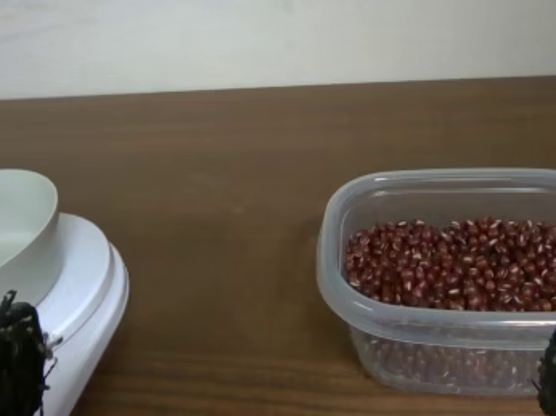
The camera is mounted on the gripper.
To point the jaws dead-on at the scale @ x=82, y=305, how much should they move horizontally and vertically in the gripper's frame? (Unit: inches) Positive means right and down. [-4.8, 5.2]
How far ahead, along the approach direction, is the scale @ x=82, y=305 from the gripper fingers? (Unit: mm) 154
